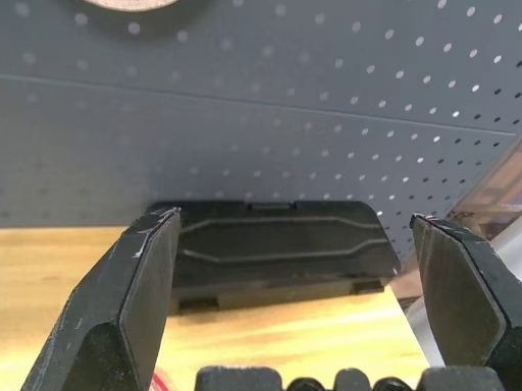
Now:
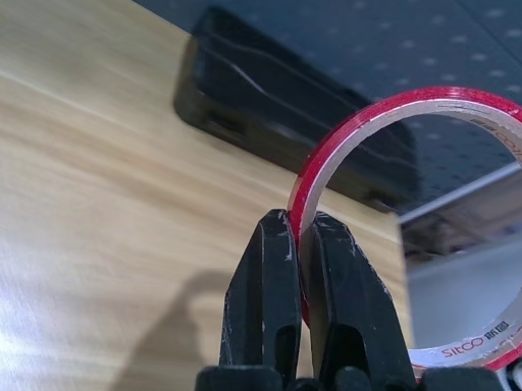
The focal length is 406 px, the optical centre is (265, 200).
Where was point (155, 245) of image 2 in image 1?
out of view
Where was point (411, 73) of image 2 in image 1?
[342, 167]
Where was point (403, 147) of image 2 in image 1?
[364, 226]
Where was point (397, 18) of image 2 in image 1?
[304, 141]
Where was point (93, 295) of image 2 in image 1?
out of view
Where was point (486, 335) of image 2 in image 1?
out of view
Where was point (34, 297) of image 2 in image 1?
out of view
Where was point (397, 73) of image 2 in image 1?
[329, 172]
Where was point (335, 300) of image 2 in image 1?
on the gripper
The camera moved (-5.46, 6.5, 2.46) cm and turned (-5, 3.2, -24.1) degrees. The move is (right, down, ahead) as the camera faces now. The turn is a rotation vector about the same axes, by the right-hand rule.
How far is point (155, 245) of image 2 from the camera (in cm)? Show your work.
In image 1: out of view, so can't triangulate
Depth ≈ 20.1 cm
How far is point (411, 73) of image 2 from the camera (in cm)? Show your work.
In image 1: (342, 167)
Lens distortion: small
With the camera's turn undone = (342, 167) rotated by (5, -3.2, 24.1) degrees = (334, 162)
Shift in y = 162 − 73 = 89 px
Pixels from centre = 162 − 200 = -38 px
Depth = (focal length × move down − pixels from centre × move ahead) ÷ shift = (406 × 6.5 − (-38) × 2.46) ÷ 89 = (2639 − (-93.48)) ÷ 89 = 2732.48 ÷ 89 = 30.7 cm
